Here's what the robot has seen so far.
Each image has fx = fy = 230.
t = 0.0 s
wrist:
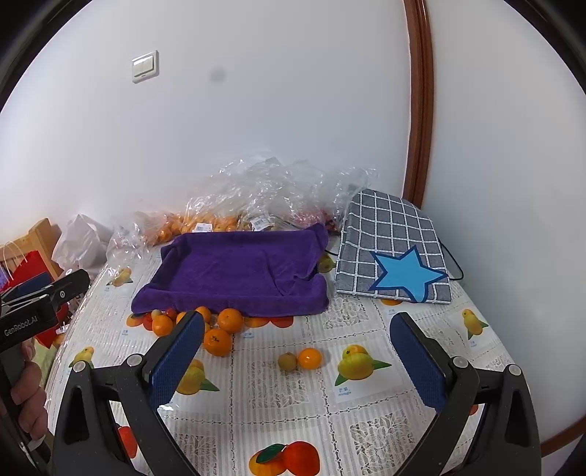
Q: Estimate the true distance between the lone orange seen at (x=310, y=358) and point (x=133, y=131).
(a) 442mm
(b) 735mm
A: (b) 735mm
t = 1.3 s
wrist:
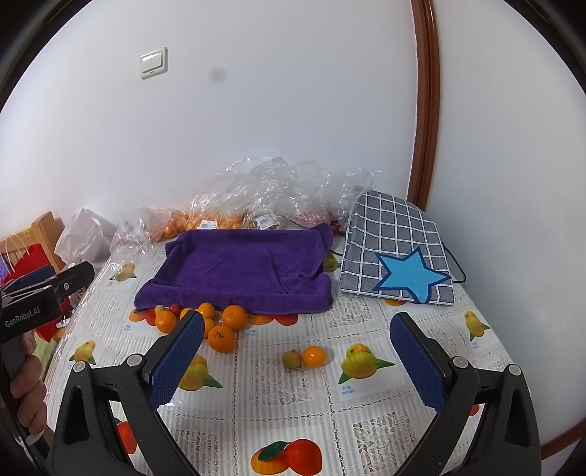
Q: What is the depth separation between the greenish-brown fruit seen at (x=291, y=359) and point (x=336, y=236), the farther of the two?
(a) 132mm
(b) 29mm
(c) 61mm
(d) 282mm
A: (d) 282mm
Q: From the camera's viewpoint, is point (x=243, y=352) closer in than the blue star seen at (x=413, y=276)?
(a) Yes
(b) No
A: (a) Yes
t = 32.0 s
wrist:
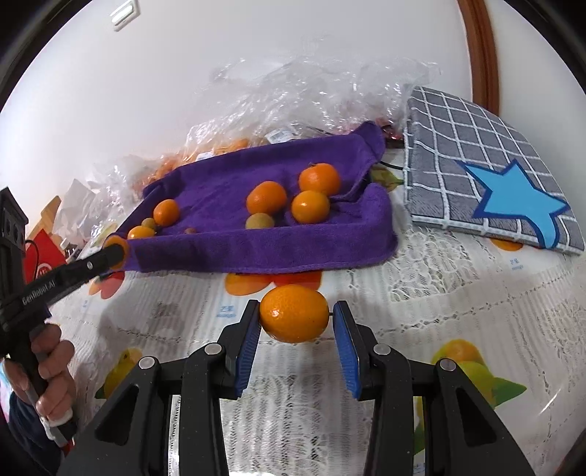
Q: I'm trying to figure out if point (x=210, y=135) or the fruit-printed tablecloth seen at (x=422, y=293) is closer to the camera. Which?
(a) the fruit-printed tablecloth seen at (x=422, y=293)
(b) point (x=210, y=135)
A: (a) the fruit-printed tablecloth seen at (x=422, y=293)
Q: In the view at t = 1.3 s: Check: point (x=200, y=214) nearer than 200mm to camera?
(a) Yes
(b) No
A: (b) No
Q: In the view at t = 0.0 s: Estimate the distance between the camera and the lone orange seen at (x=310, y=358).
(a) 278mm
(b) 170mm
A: (a) 278mm
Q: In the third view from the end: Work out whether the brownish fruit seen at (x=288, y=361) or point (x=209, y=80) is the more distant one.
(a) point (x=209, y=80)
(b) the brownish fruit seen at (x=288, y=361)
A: (a) point (x=209, y=80)
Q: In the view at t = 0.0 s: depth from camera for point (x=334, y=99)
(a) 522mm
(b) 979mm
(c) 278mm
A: (a) 522mm
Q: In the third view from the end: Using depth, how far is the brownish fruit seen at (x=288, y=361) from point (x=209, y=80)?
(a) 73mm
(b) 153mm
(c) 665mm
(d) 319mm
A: (c) 665mm
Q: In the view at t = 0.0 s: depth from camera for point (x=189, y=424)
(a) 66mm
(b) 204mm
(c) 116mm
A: (b) 204mm
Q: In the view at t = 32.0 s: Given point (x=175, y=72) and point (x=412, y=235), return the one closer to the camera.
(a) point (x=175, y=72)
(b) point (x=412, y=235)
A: (b) point (x=412, y=235)
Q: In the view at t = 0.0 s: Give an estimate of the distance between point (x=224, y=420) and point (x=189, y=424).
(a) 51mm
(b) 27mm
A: (a) 51mm
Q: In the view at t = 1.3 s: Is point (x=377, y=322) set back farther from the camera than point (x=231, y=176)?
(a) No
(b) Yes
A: (a) No
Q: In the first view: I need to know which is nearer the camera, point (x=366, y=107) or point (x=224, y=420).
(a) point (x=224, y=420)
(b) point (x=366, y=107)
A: (a) point (x=224, y=420)
